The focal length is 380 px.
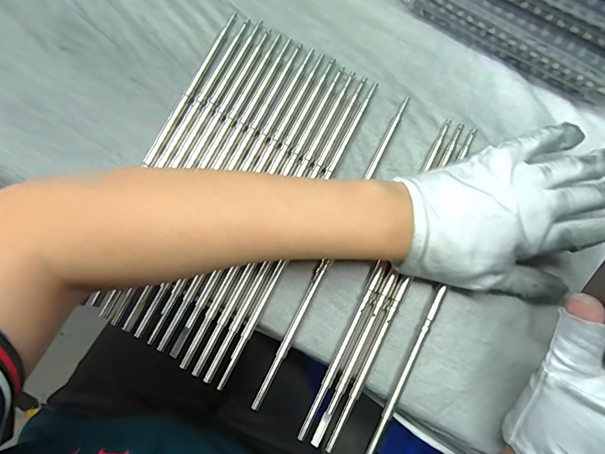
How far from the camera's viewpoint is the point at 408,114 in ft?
1.03

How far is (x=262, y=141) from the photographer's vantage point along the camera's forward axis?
0.988 ft

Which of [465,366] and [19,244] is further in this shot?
[465,366]

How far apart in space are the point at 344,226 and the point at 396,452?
820 millimetres

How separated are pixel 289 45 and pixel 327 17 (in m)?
0.05

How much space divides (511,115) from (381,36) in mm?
129

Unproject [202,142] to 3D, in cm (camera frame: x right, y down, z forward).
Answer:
(-7.9, -6.6, 29.9)

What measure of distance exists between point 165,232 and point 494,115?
0.914 ft

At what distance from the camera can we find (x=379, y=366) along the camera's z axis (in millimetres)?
273

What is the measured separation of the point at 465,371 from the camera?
0.27 m

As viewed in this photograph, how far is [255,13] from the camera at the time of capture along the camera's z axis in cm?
33.2

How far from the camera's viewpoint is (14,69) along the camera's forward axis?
1.029 ft

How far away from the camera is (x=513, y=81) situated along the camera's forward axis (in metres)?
0.32

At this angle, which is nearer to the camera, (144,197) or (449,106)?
(144,197)

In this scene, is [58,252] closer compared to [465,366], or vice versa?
[58,252]

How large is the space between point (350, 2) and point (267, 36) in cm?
8.3

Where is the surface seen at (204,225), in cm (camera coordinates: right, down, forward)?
(-5.0, -0.1, 19.5)

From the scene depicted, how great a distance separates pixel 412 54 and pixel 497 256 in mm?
191

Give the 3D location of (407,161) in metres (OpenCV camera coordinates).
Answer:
(0.084, -0.052, 0.306)

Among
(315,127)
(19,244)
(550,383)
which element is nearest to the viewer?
(19,244)

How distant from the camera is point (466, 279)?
0.835ft

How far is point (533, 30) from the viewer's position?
0.927ft

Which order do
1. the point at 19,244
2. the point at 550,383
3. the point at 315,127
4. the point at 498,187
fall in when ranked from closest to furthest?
the point at 19,244
the point at 550,383
the point at 498,187
the point at 315,127
